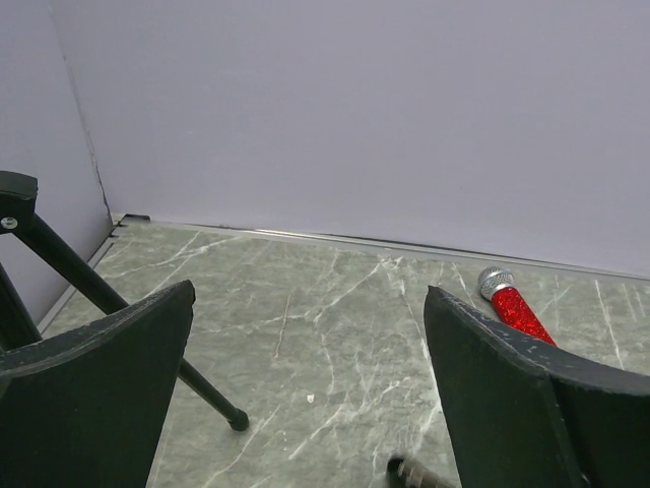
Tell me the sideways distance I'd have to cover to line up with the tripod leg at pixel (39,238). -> 5 in left.
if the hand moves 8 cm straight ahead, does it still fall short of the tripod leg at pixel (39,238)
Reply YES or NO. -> NO.
